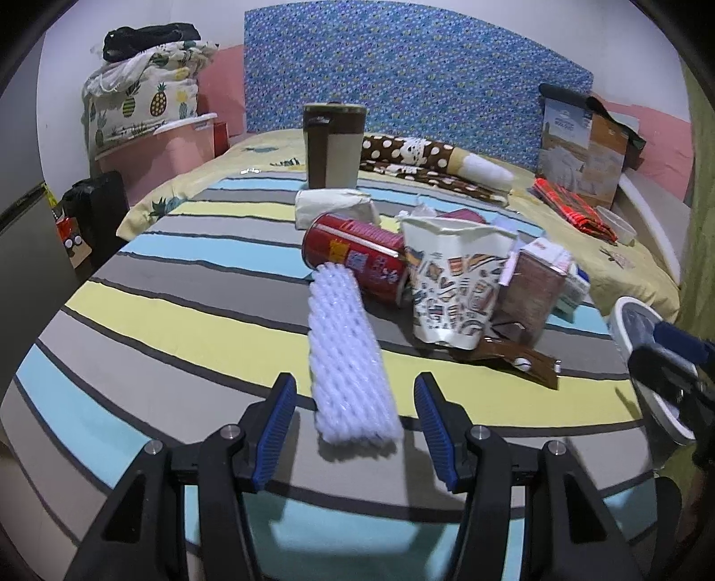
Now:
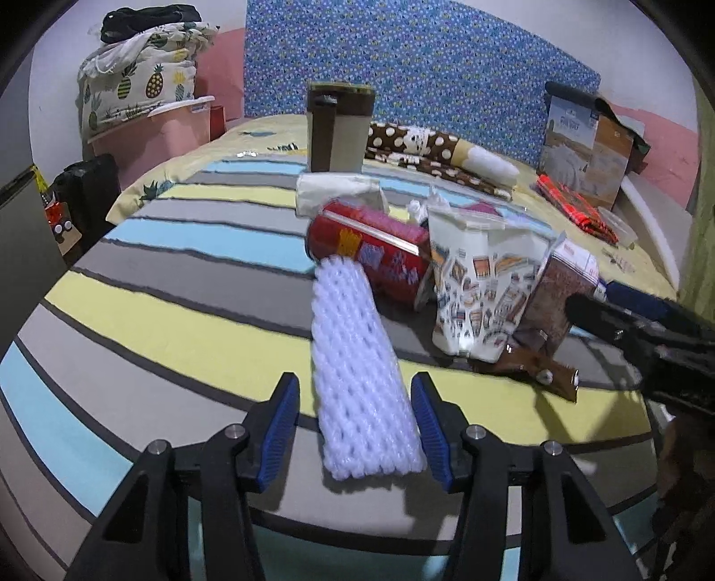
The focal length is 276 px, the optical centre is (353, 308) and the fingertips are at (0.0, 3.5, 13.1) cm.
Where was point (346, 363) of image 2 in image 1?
[336, 347]
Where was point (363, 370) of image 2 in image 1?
[351, 353]
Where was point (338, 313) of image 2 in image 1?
[330, 308]
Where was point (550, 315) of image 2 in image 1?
[523, 307]
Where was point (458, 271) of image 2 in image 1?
[434, 271]
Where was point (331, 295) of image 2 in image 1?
[325, 293]
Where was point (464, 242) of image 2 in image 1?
[438, 245]
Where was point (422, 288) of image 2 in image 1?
[401, 287]
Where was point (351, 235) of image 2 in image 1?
[340, 244]
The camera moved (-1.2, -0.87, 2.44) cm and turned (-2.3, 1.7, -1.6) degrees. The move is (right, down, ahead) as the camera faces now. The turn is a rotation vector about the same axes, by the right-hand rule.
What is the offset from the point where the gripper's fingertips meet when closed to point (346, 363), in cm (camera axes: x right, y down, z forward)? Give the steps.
In image 1: (336, 347)
Lens distortion: small
With the camera's turn undone = (336, 347) rotated by (2.3, -1.7, 1.6) degrees = (327, 335)
Disparity in y = 335 − 363 = -28 px
Pixels from centre = 335 − 308 = 27 px
Depth = (focal length × move down − pixels from centre × move ahead) / disparity = (276 × (-0.87) − 27 × 2.44) / (-28) = (-240.12 − 65.88) / (-28) = -306 / (-28) = 10.9 cm
Right of the camera = (x − centre x) × depth / focal length = (346 − 353) × 10.9 / 276 = -0.3 cm
Down from the camera = (y − centre y) × depth / focal length = (363 − 308) × 10.9 / 276 = 2.2 cm
From the fingertips = (right, down, depth) − fingertips = (-0.3, 2.2, 10.9) − (0.0, 3.5, 13.1) = (-0.3, -1.3, -2.2) cm
Is that point where the fingertips would close? maybe
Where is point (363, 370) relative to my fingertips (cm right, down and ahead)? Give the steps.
In image 1: (351, 353)
Lens distortion: small
With the camera's turn undone = (351, 353) rotated by (2.3, -1.7, 1.6) degrees = (342, 342)
Disparity in y = 342 − 370 = -28 px
Pixels from centre = 342 − 308 = 34 px
Depth = (focal length × move down − pixels from centre × move ahead) / disparity = (276 × (-0.87) − 34 × 2.44) / (-28) = (-240.12 − 82.96) / (-28) = -323.08 / (-28) = 11.5 cm
Right of the camera = (x − centre x) × depth / focal length = (363 − 353) × 11.5 / 276 = 0.4 cm
Down from the camera = (y − centre y) × depth / focal length = (370 − 308) × 11.5 / 276 = 2.6 cm
From the fingertips = (right, down, depth) − fingertips = (0.4, 2.6, 11.5) − (0.0, 3.5, 13.1) = (0.4, -0.9, -1.6) cm
Is that point where the fingertips would close? maybe
